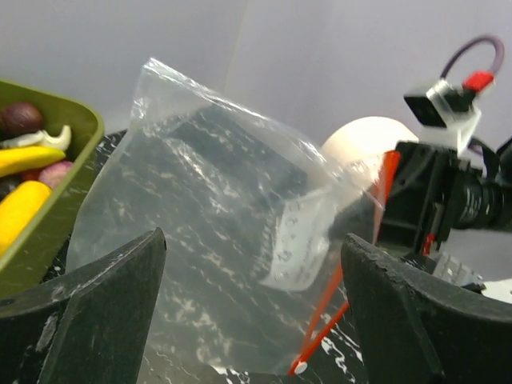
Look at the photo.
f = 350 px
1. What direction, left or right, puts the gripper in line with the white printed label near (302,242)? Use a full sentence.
Relative to the end effector, the white printed label near (302,242) falls on the right.
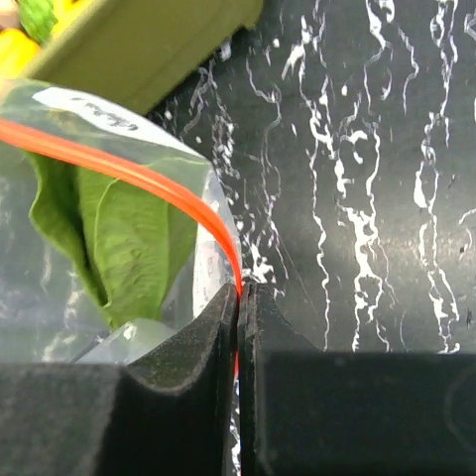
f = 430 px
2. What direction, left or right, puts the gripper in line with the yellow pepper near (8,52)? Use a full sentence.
Relative to the end effector, the yellow pepper near (8,52) falls on the left.
